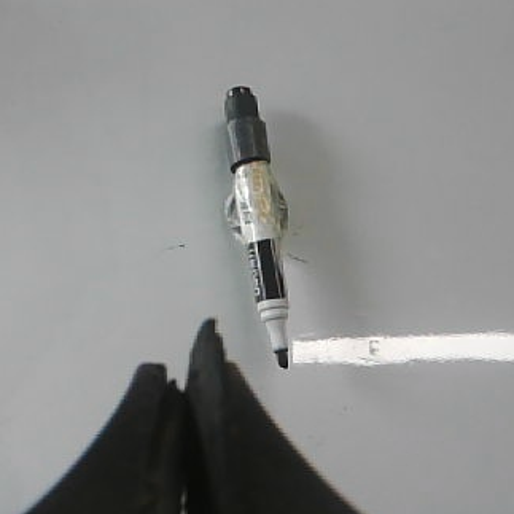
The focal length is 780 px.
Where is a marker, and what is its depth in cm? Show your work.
Pixel: (253, 220)
Endpoints: (225, 97), (288, 324)
Size in the image = sqrt((288 - 225)^2 + (324 - 97)^2) = 236 px
True size ≈ 11.5 cm
Distance from the camera = focal length * true size / size in the image = 780 * 11.5 / 236 = 38.0 cm
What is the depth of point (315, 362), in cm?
36.9
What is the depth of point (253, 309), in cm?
37.6
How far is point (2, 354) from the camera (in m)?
0.378
